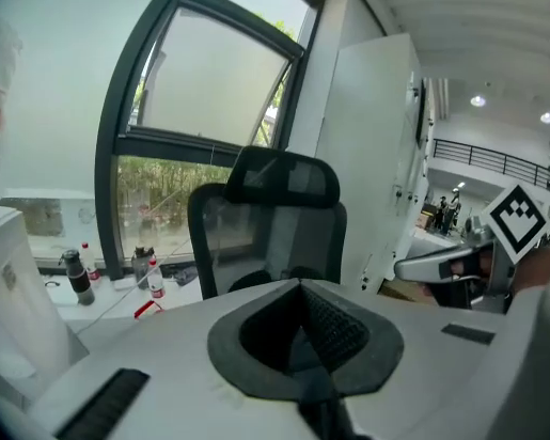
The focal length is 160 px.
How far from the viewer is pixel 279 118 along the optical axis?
0.86m

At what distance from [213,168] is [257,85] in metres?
0.60

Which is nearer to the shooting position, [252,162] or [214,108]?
[252,162]

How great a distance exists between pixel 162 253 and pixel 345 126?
113.9 cm

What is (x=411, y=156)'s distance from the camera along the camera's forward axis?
0.57 meters

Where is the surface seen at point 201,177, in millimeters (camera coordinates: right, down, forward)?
(-394, -217, 807)

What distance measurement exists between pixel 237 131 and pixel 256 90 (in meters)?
0.30

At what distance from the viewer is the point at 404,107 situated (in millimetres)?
393

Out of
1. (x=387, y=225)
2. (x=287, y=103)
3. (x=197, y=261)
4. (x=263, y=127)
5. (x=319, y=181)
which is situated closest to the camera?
(x=197, y=261)

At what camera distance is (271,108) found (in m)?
0.94

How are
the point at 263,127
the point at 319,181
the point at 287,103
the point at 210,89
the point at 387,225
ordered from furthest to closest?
the point at 263,127
the point at 287,103
the point at 210,89
the point at 387,225
the point at 319,181

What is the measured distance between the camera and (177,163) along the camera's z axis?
706 millimetres

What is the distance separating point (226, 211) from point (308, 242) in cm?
26.4

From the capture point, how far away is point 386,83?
1.387 feet

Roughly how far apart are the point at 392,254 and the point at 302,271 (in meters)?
0.90

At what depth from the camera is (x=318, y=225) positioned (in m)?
0.52

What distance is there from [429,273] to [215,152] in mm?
864

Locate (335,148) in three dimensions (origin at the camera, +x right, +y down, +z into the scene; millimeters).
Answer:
(277, -326, 658)

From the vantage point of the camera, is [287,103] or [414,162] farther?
[287,103]

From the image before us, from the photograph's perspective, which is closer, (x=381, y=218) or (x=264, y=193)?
(x=264, y=193)

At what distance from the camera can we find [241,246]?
431 mm

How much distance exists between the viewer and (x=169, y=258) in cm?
81.6

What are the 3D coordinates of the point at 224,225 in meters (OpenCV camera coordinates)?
(-0.131, 0.016, 0.418)
